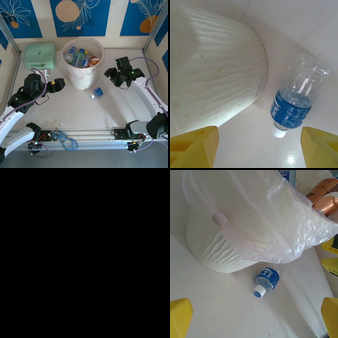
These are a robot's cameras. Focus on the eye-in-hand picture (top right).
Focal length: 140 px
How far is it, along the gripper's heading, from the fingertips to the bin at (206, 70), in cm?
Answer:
Approximately 8.7 cm.
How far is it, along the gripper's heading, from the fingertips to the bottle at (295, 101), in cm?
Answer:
Approximately 12.1 cm.
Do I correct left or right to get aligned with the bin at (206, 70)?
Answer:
Left.
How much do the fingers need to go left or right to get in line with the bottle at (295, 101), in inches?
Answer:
2.3 in to the right.
